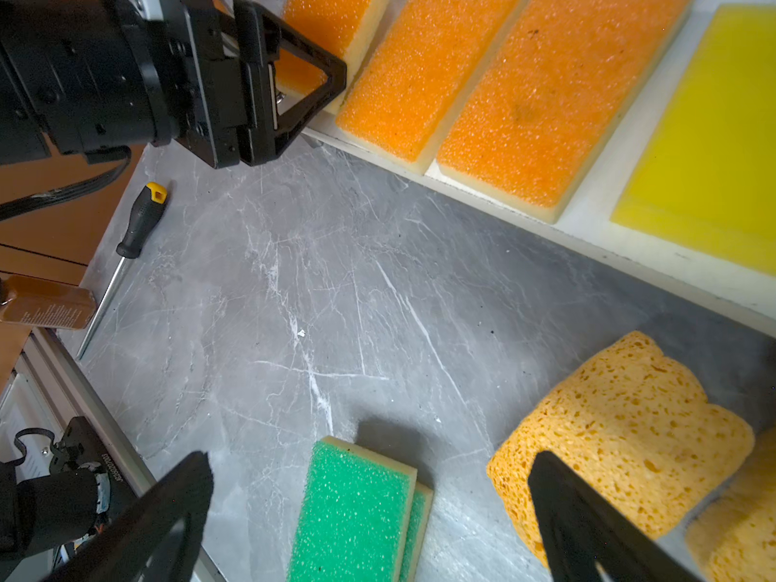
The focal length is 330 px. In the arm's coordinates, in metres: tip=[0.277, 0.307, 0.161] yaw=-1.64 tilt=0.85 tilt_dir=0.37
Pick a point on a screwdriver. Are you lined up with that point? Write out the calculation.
Screwdriver: pixel (148, 209)
Going straight down, the gripper lands at: (465, 418)
Offset right in the image ≈ -0.372 m
Offset up in the image ≈ 0.220 m
Image right, in the arm's axes = (cos(yaw), sin(yaw)) = (cos(-1.64), sin(-1.64)) = (-0.069, -0.998)
Image up, in the arm's axes = (-sin(yaw), cos(yaw)) = (0.998, -0.069)
Move = offset right × image right + offset up × image up = -0.372 × (-0.069, -0.998) + 0.220 × (0.998, -0.069) = (0.245, 0.356) m
Goal = tip + move = (0.277, 0.307) + (0.245, 0.356) = (0.522, 0.663) m
Length of the move = √(0.245² + 0.356²) = 0.432 m
Lined up (within 0.02 m)? 0.432 ≥ 0.02, so no
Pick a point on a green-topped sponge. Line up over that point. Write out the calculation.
Green-topped sponge: pixel (422, 498)
Going straight down, the gripper lands at: (465, 418)
Offset right in the image ≈ -0.028 m
Offset up in the image ≈ -0.044 m
Image right, in the arm's axes = (cos(yaw), sin(yaw)) = (cos(-1.64), sin(-1.64)) = (-0.069, -0.998)
Image up, in the arm's axes = (-sin(yaw), cos(yaw)) = (0.998, -0.069)
Move = offset right × image right + offset up × image up = -0.028 × (-0.069, -0.998) + (-0.044) × (0.998, -0.069) = (-0.042, 0.031) m
Goal = tip + move = (0.277, 0.307) + (-0.042, 0.031) = (0.235, 0.338) m
Length of the move = √((-0.042)² + 0.031²) = 0.052 m
Lined up before the move (within 0.02 m)? 0.052 ≥ 0.02, so no
